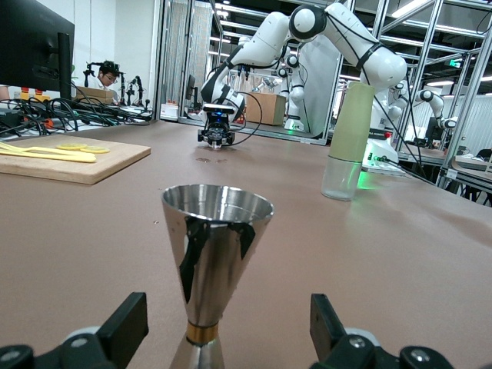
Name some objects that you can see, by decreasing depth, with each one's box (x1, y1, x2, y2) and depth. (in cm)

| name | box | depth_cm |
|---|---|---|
| black computer monitor | [0, 0, 75, 99] | 112.1 |
| wooden cutting board | [0, 135, 151, 184] | 62.7 |
| green bottle | [321, 81, 374, 201] | 61.0 |
| yellow utensil | [0, 148, 96, 163] | 54.6 |
| yellow utensil | [0, 142, 87, 156] | 52.4 |
| silver metal jigger | [162, 184, 274, 369] | 10.8 |

